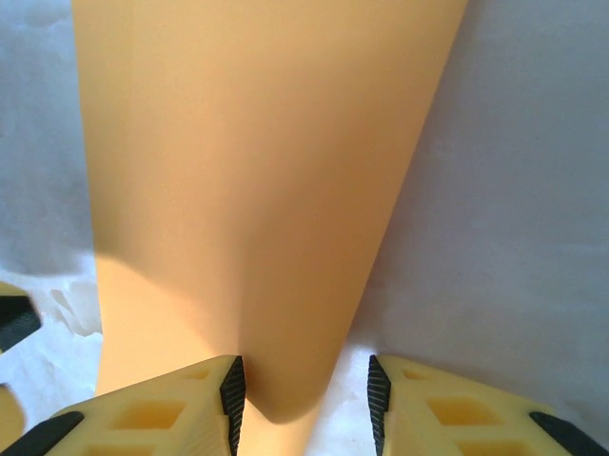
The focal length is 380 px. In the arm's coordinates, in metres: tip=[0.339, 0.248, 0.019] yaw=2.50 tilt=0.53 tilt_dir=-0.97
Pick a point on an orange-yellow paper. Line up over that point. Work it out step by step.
Orange-yellow paper: at (252, 127)
Going straight down, the gripper lands at: (323, 353)
Error right in the image ≈ -0.020 m
Error up in the image ≈ 0.059 m
Image right, in the arm's axes = (cos(yaw), sin(yaw)) = (cos(2.50), sin(2.50)) = (-0.801, 0.598)
Image up, in the arm's axes = (-sin(yaw), cos(yaw)) = (-0.598, -0.801)
Move = error right × image right + error up × image up = -0.020 × (-0.801, 0.598) + 0.059 × (-0.598, -0.801) = (-0.019, -0.059) m
Target = tip + move = (0.339, 0.248) + (-0.019, -0.059) = (0.320, 0.189) m
Length of the move = √((-0.019)² + (-0.059)²) = 0.062 m
Already lined up (within 0.02 m)? 0.062 ≥ 0.02, so no
